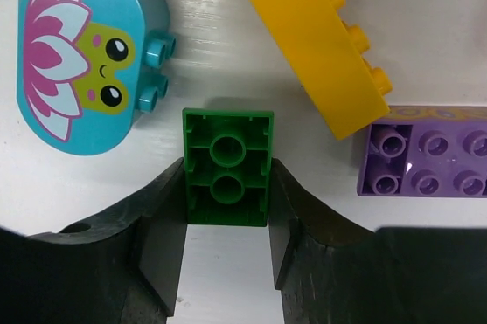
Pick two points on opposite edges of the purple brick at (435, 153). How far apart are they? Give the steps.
Actual size ≈ 3.4 cm
Edges: (435, 197), (437, 107)
Apparent size = √((437 - 435)² + (197 - 107)²) = 90 px
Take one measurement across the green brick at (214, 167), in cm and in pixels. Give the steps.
Actual size ≈ 3.3 cm
Edges: (184, 166), (270, 169)
Apparent size = √((270 - 184)² + (169 - 166)²) = 86 px
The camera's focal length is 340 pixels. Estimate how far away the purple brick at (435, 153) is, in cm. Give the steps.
Distance from the camera = focal length · actual size / apparent size = 340 · 3.4 / 90 = 12.8 cm
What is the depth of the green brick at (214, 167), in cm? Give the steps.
Distance from the camera = focal length · actual size / apparent size = 340 · 3.3 / 86 = 13.0 cm
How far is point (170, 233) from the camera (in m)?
0.103
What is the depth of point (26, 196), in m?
0.158
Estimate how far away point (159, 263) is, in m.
0.091
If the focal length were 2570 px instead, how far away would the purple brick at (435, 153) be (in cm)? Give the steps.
Distance from the camera = focal length · actual size / apparent size = 2570 · 3.4 / 90 = 97.1 cm
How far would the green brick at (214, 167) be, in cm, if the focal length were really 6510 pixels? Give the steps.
Distance from the camera = focal length · actual size / apparent size = 6510 · 3.3 / 86 = 249.8 cm
